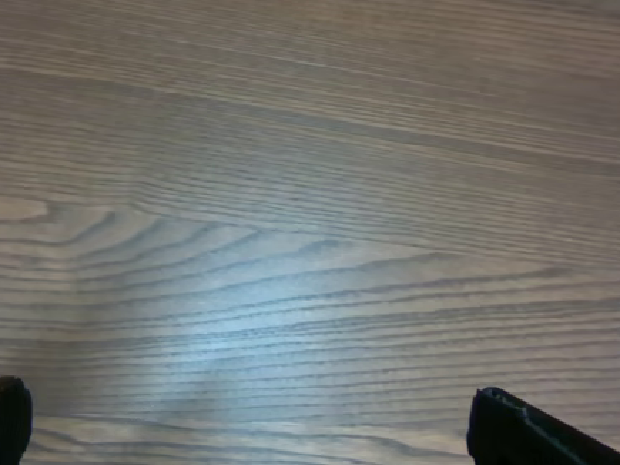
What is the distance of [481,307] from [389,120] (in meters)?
0.151

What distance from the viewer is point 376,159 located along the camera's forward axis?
347mm

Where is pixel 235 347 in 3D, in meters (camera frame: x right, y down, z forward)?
(-0.046, 0.070, 0.278)

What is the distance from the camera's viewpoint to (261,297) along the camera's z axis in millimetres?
292

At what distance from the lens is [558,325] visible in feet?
1.176

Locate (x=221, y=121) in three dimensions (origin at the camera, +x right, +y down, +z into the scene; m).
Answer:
(-0.062, -0.076, 0.316)

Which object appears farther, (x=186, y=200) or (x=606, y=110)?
(x=606, y=110)

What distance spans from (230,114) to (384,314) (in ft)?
0.564

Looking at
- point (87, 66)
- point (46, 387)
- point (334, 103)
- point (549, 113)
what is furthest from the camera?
point (549, 113)

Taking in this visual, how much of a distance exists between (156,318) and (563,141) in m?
0.356

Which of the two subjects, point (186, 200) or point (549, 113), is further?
point (549, 113)

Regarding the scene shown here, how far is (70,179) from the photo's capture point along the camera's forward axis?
10.72 inches

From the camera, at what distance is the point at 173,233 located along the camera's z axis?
0.932ft

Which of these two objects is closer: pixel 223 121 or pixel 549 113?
pixel 223 121

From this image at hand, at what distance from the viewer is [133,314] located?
26.4 centimetres

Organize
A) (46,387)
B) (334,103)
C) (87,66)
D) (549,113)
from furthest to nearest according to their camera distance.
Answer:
(549,113) > (334,103) > (87,66) > (46,387)

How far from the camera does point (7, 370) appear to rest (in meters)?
0.234

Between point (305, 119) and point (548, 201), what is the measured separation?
0.204 metres

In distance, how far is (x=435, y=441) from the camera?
0.996ft

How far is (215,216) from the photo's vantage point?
0.971ft

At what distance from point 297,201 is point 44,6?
8.59 inches

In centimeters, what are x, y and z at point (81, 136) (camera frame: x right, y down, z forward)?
(-14.6, -6.2, 28.2)

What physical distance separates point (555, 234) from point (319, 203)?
191 mm
